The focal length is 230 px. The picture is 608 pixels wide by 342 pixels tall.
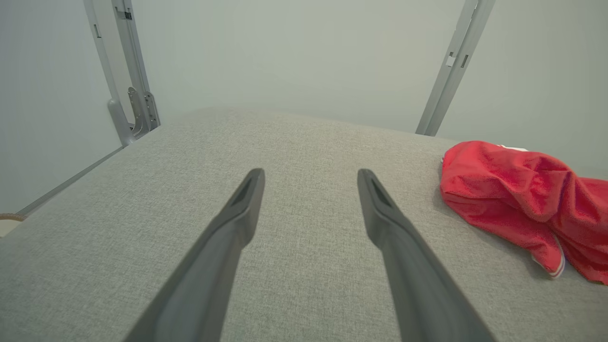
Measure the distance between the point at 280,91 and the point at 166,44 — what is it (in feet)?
1.19

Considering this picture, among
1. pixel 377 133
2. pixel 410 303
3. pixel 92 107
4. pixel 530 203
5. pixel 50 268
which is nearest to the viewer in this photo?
pixel 410 303

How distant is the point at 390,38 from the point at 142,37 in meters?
0.71

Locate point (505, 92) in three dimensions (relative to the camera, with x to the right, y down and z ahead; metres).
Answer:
(0.567, -0.200, 0.623)

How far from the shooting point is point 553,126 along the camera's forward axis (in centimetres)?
64.8

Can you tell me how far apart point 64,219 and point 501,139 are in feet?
3.20

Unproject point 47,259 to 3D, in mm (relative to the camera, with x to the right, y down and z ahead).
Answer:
(-209, 79, 176)

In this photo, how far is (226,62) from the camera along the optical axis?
67.8 centimetres

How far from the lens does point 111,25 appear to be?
62.0 cm

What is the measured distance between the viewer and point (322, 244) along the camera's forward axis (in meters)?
0.21

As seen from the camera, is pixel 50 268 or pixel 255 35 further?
pixel 255 35

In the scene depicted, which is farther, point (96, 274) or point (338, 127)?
point (338, 127)

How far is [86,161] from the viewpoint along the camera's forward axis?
1.986 ft

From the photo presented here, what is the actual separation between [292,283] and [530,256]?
24.6cm

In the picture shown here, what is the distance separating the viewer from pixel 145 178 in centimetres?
26.0

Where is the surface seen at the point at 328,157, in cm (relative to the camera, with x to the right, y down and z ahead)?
(3.6, -0.8, 32.9)

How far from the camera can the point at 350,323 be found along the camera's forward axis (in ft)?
0.55

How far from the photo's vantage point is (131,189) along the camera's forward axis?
0.25 meters

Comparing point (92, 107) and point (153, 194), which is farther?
point (92, 107)

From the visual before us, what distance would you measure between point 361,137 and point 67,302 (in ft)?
1.29

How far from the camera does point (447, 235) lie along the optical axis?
0.24 meters

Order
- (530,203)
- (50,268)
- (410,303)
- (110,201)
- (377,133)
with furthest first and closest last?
(377,133) → (110,201) → (530,203) → (50,268) → (410,303)

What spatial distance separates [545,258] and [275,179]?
0.27 m
